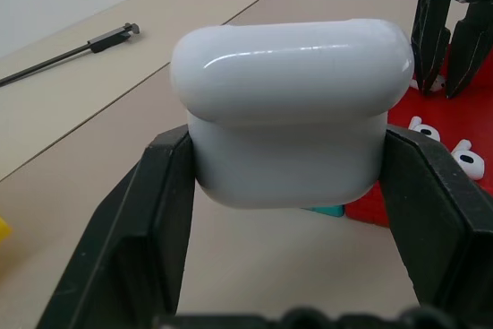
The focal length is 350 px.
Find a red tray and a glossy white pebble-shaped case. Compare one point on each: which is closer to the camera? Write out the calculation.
Red tray: pixel (471, 116), depth ≈ 21.8 cm
Glossy white pebble-shaped case: pixel (288, 102), depth ≈ 7.3 cm
Comparison: 7.3 < 21.8
Answer: glossy white pebble-shaped case
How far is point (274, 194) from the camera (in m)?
0.091
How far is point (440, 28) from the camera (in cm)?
22.5
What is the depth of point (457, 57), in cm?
23.1
